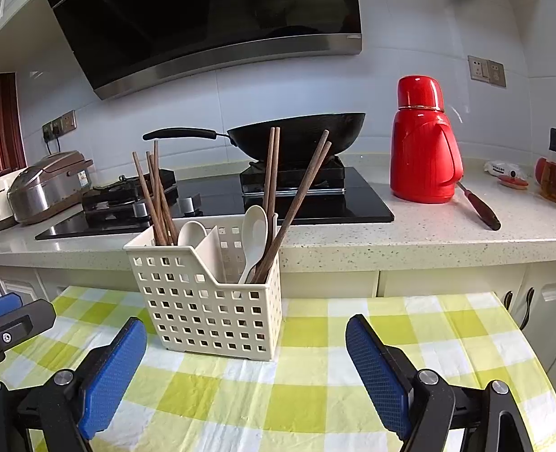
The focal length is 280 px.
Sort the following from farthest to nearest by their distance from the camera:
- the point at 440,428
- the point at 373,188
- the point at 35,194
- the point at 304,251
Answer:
the point at 35,194 > the point at 373,188 > the point at 304,251 > the point at 440,428

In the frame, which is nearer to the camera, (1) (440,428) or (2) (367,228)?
(1) (440,428)

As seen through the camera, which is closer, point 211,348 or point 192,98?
point 211,348

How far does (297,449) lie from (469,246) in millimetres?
318

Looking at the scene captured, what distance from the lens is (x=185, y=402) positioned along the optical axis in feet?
0.762

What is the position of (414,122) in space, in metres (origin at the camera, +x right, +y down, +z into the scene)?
(0.253, -0.190, 0.441)

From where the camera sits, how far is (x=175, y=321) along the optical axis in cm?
28.1

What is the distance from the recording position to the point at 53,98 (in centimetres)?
89.1

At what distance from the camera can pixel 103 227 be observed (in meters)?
0.496

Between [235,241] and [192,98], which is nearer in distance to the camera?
[235,241]

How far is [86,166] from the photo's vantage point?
2.846 ft

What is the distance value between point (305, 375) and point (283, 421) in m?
0.061

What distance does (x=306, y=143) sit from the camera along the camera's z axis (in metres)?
0.490

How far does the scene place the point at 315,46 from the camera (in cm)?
68.6

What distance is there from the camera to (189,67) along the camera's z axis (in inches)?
29.31

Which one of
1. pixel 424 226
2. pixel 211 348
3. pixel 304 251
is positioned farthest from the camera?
pixel 424 226

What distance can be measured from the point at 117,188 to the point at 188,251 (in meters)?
0.513

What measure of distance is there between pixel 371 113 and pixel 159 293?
2.691ft

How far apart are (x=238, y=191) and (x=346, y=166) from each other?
0.413 metres

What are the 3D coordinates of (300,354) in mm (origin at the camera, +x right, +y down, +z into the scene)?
(29, 146, 295)

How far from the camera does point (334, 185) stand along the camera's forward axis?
53.8 centimetres

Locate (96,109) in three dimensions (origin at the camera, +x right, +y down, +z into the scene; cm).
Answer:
(-73.0, -50.3, 90.3)

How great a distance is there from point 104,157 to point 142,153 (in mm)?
205
